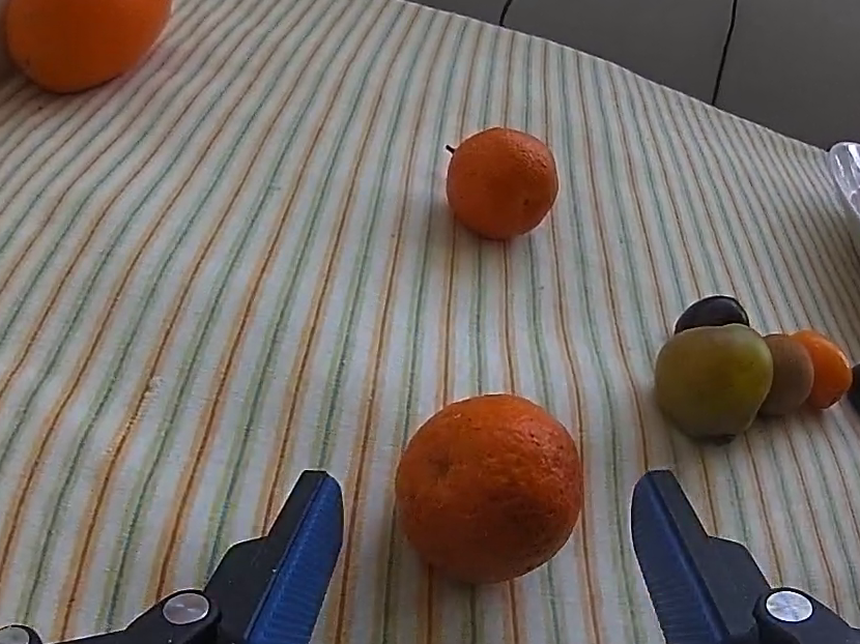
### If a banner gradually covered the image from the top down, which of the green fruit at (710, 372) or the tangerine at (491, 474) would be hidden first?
the green fruit

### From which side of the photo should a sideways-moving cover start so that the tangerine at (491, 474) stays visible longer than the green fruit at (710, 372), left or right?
right

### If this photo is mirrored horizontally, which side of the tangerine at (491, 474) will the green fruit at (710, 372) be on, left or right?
left

